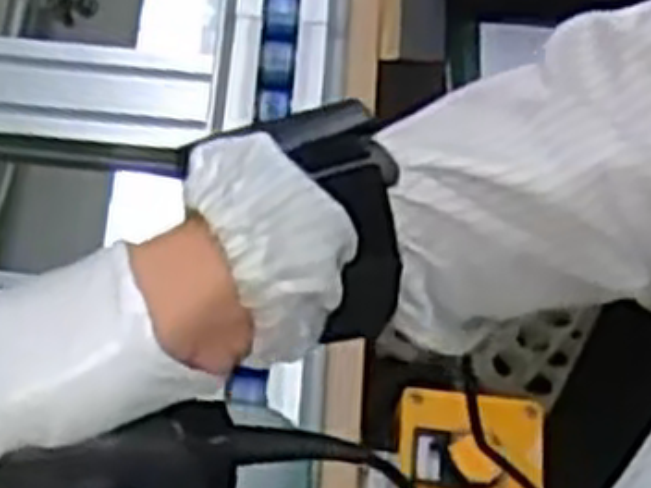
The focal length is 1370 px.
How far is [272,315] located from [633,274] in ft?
0.406

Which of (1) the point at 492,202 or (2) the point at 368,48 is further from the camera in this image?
(2) the point at 368,48

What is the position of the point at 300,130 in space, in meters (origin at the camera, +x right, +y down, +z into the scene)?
(-0.009, -0.039, 0.470)

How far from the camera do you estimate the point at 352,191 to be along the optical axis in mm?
421

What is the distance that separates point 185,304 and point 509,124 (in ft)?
0.386

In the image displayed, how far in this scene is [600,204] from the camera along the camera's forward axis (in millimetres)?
434

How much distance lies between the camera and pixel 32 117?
820 mm

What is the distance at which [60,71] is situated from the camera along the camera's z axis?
83.1 centimetres

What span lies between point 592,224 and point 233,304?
0.117m

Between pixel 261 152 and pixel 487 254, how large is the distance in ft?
0.258

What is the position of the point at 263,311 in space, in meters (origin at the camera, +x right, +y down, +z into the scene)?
(-0.019, 0.020, 0.411)

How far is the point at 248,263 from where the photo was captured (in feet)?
1.330

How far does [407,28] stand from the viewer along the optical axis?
0.751 metres

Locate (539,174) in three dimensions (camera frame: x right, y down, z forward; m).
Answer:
(0.065, -0.021, 0.428)

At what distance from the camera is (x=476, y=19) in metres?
0.768

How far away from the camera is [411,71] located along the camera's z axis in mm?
750

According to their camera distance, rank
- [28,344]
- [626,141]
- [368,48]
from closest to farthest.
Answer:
[28,344] < [626,141] < [368,48]

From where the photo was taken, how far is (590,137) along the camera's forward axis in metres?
0.431

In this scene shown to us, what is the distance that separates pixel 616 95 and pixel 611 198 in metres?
0.033

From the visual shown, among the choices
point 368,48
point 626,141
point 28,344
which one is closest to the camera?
point 28,344

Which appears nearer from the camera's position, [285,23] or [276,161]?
[276,161]

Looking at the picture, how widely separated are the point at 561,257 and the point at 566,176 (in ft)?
0.096
